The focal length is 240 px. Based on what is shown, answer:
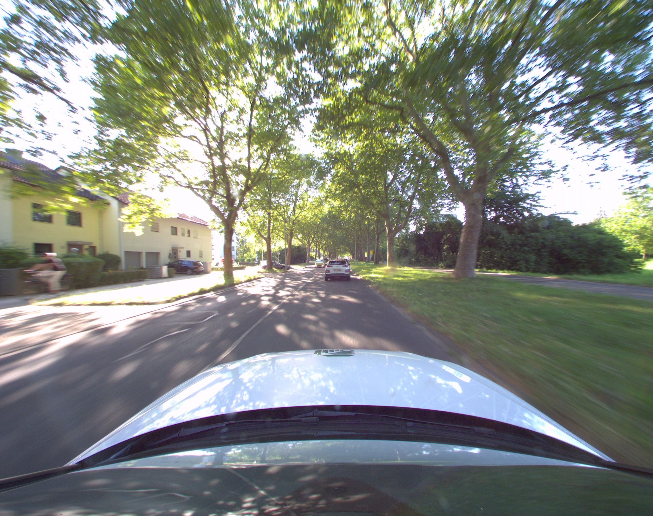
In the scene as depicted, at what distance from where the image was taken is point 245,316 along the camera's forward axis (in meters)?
6.66

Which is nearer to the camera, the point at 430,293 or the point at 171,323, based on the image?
the point at 171,323

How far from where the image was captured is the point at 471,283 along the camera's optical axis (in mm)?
10312

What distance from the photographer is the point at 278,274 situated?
24713 mm

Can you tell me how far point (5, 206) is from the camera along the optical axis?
47.9 feet

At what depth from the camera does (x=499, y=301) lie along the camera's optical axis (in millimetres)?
6637

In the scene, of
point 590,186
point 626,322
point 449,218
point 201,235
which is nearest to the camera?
point 626,322

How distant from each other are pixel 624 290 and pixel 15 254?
2637cm

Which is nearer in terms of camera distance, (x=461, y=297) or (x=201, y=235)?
(x=461, y=297)

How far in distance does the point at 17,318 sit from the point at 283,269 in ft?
79.5

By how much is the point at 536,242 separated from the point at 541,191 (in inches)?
217

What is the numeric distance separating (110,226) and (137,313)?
20.7 m

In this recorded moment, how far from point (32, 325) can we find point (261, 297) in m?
5.91

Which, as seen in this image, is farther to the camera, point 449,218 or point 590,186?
point 449,218

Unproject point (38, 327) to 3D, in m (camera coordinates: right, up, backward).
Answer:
(-6.76, -1.61, -5.65)

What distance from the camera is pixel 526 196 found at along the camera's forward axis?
20.2 meters

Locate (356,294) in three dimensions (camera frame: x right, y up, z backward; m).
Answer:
(1.05, -1.59, -10.31)

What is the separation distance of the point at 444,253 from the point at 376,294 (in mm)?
21207

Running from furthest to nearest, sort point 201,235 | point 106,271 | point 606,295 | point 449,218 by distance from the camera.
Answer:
point 201,235 → point 449,218 → point 106,271 → point 606,295

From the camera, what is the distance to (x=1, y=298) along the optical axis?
10.4m

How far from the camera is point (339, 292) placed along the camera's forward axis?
1098 centimetres

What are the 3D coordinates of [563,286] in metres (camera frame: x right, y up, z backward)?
(8.71, -1.10, -9.15)

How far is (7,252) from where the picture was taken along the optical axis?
1275 centimetres
